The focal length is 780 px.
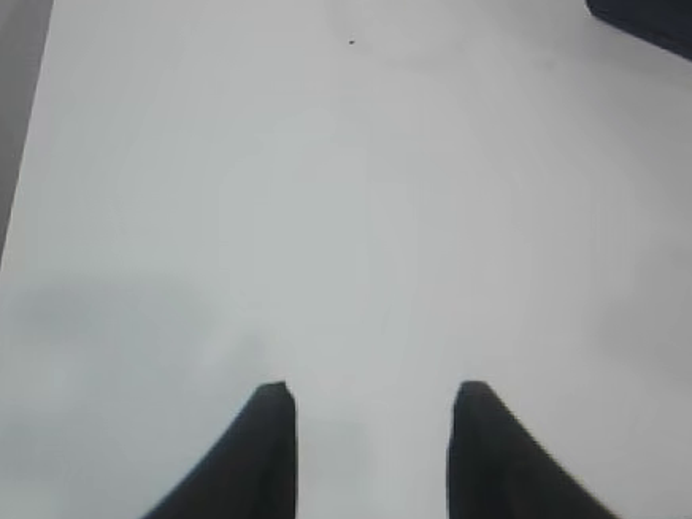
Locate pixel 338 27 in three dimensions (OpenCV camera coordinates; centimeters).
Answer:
(-0.5, -14.8, 49.5)

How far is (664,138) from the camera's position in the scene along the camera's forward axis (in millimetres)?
412

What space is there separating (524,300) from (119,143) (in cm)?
25.1

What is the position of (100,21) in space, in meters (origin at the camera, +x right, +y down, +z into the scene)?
(-0.165, -0.161, 0.526)

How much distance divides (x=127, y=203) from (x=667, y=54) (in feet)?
1.040

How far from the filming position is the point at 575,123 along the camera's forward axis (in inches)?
16.78

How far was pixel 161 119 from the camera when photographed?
1.527ft

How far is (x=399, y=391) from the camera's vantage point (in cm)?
34.7

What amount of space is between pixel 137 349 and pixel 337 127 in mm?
166

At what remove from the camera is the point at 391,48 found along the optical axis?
478mm

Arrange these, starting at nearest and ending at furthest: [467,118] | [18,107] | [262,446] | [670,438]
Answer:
[262,446] → [670,438] → [467,118] → [18,107]

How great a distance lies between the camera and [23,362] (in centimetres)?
38.3

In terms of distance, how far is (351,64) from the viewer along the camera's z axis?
474 mm

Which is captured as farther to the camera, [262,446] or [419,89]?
[419,89]

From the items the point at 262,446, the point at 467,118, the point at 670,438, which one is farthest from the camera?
the point at 467,118

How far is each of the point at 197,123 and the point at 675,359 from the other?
288mm

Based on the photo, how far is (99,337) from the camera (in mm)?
385

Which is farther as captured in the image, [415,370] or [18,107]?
[18,107]

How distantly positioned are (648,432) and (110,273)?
0.267 metres

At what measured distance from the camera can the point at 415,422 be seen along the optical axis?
33.8 cm

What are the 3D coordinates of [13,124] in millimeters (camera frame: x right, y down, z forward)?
(-288, -117, 681)

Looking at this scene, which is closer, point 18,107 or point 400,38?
point 400,38

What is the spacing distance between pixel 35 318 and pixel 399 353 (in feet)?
0.604
